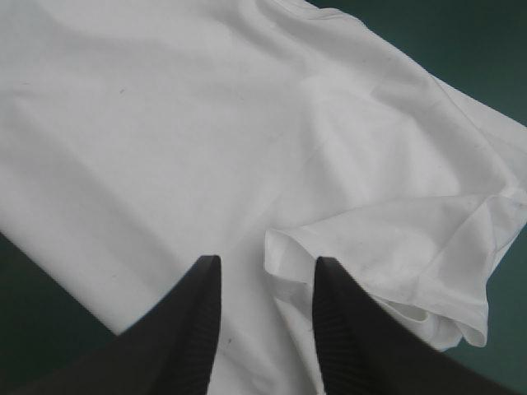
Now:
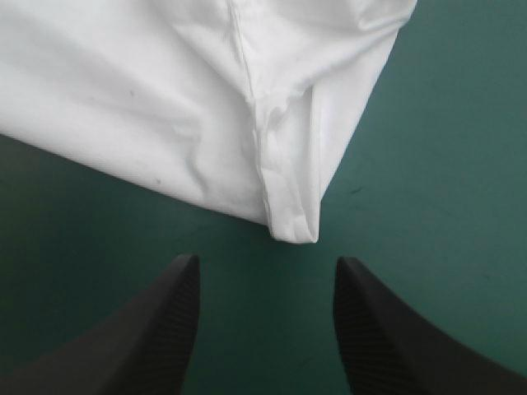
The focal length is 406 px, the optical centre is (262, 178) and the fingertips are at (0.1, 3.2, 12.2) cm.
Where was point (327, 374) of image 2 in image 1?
out of view
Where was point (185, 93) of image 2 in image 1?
[269, 352]
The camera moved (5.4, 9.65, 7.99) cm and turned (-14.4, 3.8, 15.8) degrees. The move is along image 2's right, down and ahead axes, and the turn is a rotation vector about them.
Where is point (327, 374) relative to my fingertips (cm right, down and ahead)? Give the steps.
Match in image 1: out of view, so can't triangulate
Depth by eye ~ 23.0 cm
Right of the camera = (x - centre x) * depth / focal length = (327 - 262) * 23.0 / 406 = 3.7 cm
Down from the camera = (y - centre y) * depth / focal length = (374 - 178) * 23.0 / 406 = 11.1 cm
Offset = (right, down, depth) - fingertips = (3.7, 11.1, 23.0) - (0.1, 3.2, 12.2) = (3.6, 7.9, 10.8) cm
Between the fingers? no
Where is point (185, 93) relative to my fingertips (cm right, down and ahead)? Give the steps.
Match in image 1: (269, 352)
Lens distortion: small
Without the rotation = (269, 352) rotated by (14.4, -3.8, -15.8) degrees = (273, 238)
Shift in y = 238 - 93 = 145 px
Pixels from centre = 238 - 178 = 60 px
Depth = (focal length * move down - pixels from centre * move ahead) / shift = (406 * 9.65 - 60 * 7.99) / 145 = (3917.9 - 479.4) / 145 = 3438.5 / 145 = 23.7 cm
Right of the camera = (x - centre x) * depth / focal length = (185 - 262) * 23.7 / 406 = -4.5 cm
Down from the camera = (y - centre y) * depth / focal length = (93 - 178) * 23.7 / 406 = -5.0 cm
Offset = (right, down, depth) - fingertips = (-4.5, -5.0, 23.7) - (0.1, 3.2, 12.2) = (-4.6, -8.2, 11.5) cm
Between the fingers? no
